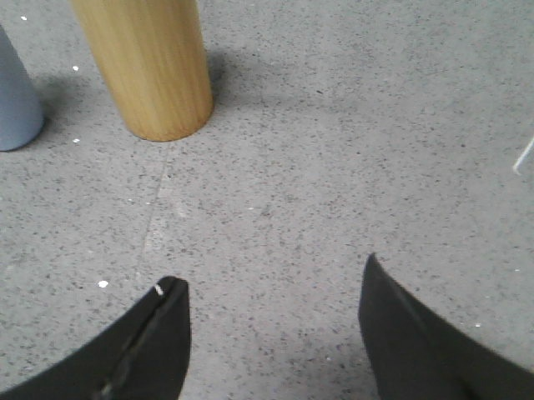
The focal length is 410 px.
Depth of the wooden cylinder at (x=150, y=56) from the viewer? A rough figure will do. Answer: 27 cm
